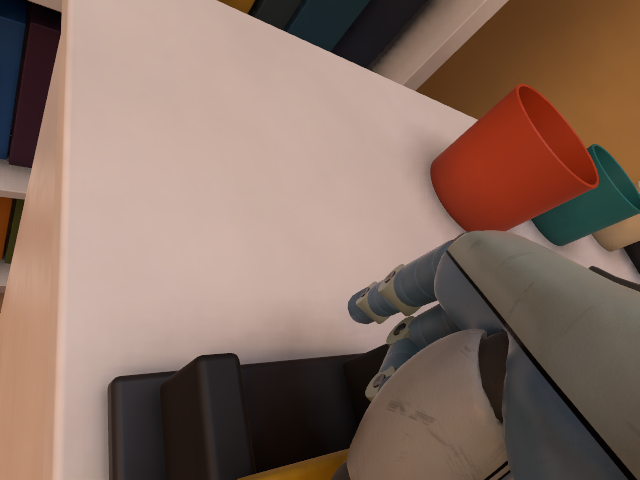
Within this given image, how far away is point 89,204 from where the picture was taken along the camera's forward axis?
0.590 ft

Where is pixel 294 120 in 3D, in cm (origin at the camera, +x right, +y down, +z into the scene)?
(-1.7, -8.1, 29.3)

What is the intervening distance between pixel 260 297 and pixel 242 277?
0.013 m

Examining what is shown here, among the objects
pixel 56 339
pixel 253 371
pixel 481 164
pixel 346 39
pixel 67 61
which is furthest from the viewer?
pixel 346 39

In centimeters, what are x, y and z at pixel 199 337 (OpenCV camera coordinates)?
(-5.0, 4.1, 18.0)

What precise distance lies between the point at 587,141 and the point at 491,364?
39.47 inches

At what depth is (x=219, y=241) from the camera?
0.686 feet

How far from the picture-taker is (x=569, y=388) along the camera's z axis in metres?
0.056

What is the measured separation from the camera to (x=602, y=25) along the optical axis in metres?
0.893

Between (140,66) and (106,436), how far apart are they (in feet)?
0.604

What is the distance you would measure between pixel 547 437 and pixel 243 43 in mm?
305

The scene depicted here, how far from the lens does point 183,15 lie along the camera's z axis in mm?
276

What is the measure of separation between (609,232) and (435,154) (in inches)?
11.63

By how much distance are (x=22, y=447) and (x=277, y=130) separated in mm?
240

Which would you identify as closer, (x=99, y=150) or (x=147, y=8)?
(x=99, y=150)

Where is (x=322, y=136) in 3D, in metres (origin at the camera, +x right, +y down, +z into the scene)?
(0.002, -0.072, 0.303)

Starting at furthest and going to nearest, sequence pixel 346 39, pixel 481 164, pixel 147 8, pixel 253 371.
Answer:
pixel 346 39, pixel 481 164, pixel 147 8, pixel 253 371

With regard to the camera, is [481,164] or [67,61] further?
[481,164]

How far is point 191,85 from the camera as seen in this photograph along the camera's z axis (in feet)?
0.820

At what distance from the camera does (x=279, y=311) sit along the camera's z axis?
0.210m

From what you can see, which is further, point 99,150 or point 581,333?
point 99,150

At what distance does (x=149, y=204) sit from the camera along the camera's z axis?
0.196 m

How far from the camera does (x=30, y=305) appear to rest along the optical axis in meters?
0.290
